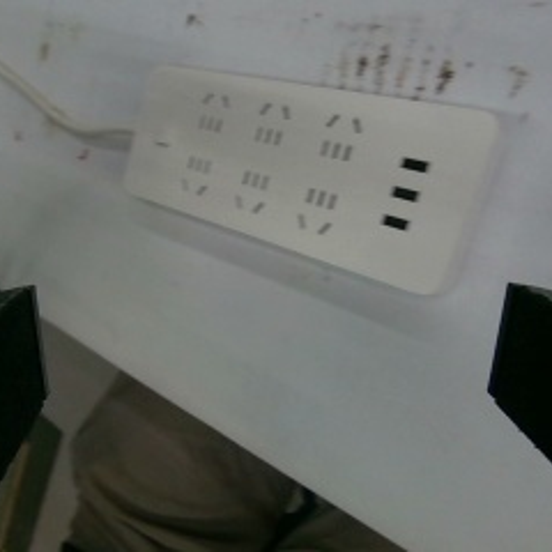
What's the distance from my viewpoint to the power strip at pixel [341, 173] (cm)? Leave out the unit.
25.3
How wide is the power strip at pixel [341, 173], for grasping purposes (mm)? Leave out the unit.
83
